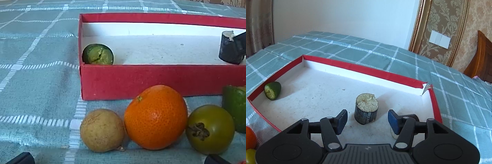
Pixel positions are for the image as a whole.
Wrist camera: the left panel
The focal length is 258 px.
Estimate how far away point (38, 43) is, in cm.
34.9
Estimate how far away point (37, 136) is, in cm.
17.8
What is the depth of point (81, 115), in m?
0.204
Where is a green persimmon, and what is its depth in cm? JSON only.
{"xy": [210, 129], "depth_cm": 15.5}
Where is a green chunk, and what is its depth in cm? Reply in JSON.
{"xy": [241, 107], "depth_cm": 18.2}
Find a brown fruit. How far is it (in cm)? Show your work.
Location: (102, 130)
Edge pixels: (80, 135), (124, 125)
Size in the image = sqrt((124 - 80)^2 + (135 - 125)^2) = 45 px
True size: about 2.9 cm
Depth = focal length * true size / size in the image = 258 * 2.9 / 45 = 16.6 cm
